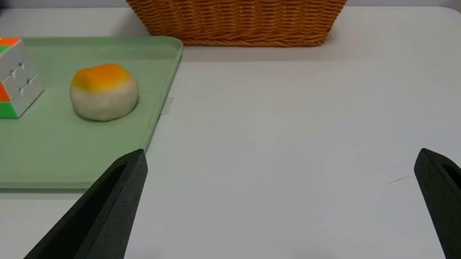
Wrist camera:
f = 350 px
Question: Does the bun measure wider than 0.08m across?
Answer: no

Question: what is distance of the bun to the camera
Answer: 0.311m

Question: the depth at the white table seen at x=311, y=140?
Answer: 0.310m

